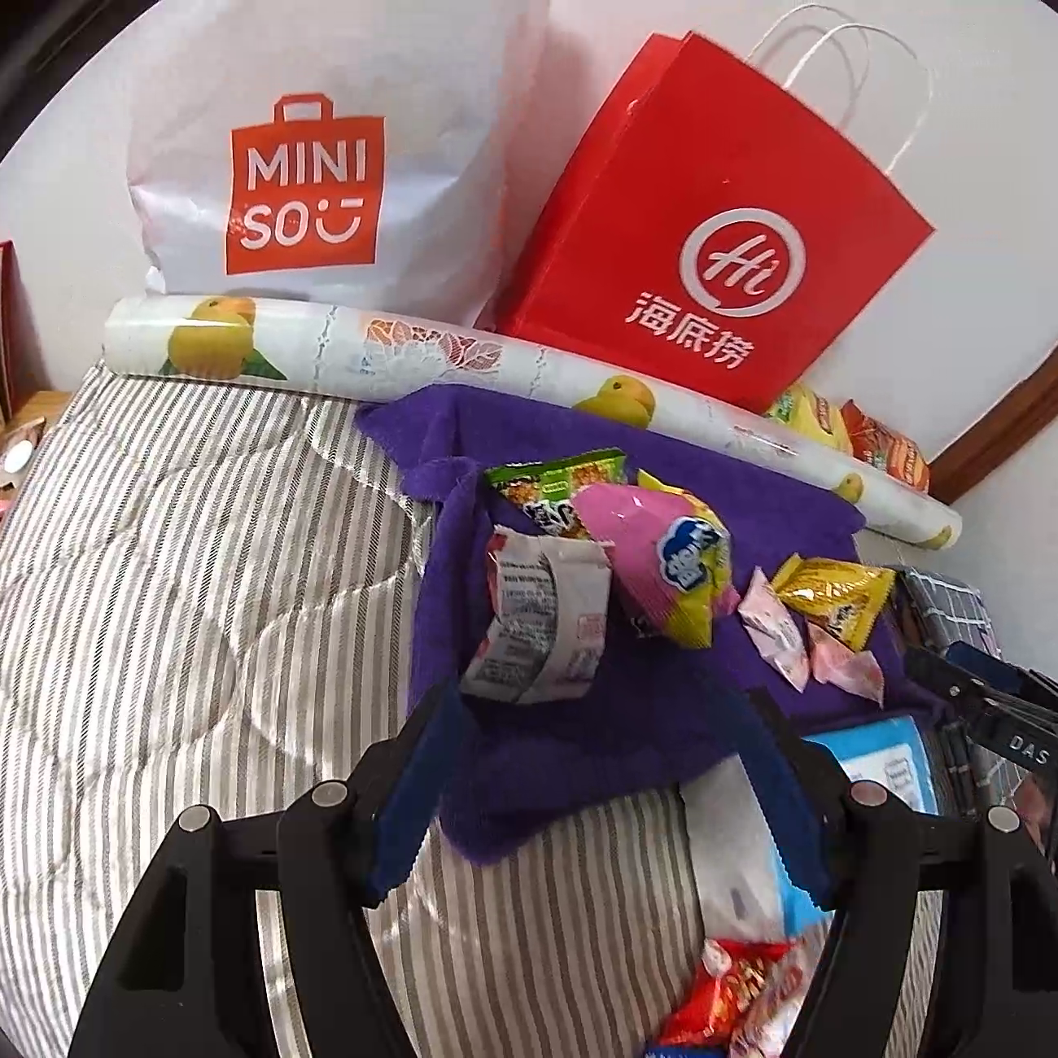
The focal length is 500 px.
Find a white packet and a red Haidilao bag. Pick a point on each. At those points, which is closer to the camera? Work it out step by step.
White packet: pixel (537, 622), depth ~ 18.9 cm
Red Haidilao bag: pixel (712, 228), depth ~ 24.9 cm
Depths: 18.9 < 24.9
Answer: white packet
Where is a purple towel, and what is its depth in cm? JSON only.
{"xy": [575, 766], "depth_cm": 17.7}
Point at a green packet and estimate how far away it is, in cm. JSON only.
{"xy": [554, 485], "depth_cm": 24.2}
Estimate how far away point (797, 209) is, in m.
0.23
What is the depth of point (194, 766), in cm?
13.4
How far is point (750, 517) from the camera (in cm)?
36.8
